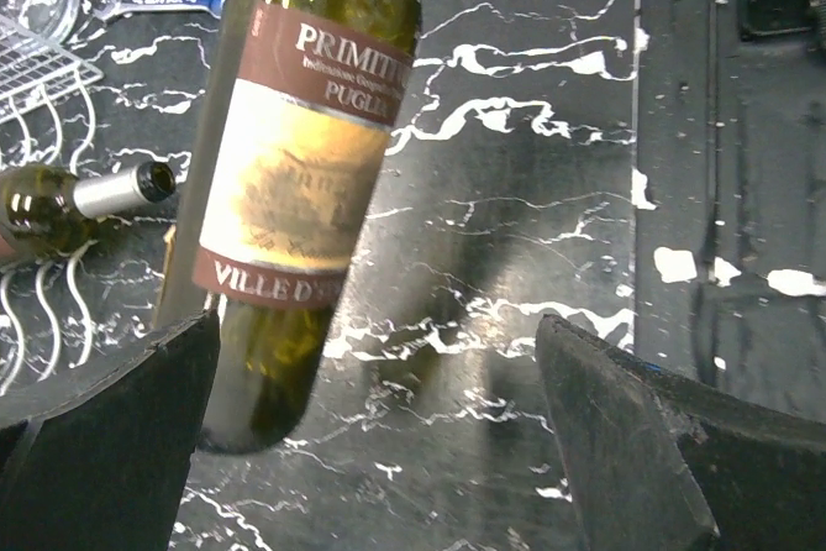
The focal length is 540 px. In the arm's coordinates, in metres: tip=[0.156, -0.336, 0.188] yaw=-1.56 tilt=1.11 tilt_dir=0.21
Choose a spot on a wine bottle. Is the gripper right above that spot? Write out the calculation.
Wine bottle: at (35, 208)
Going straight down, the gripper lands at: (494, 345)
Offset right in the picture: about -0.317 m
Offset up in the picture: about 0.101 m
Picture right, in the arm's axes = (cos(yaw), sin(yaw)) = (cos(-1.56), sin(-1.56)) = (0.011, -1.000)
Picture up, in the arm's axes = (-sin(yaw), cos(yaw)) = (1.000, 0.011)
Move = offset right * picture right + offset up * picture up = -0.317 * (0.011, -1.000) + 0.101 * (1.000, 0.011) = (0.098, 0.318) m
Target = tip + move = (0.156, -0.336) + (0.098, 0.318) = (0.254, -0.018) m
Distance to move = sqrt(0.098^2 + 0.318^2) = 0.333 m
Lined up (within 0.02 m)? 0.333 >= 0.02, so no
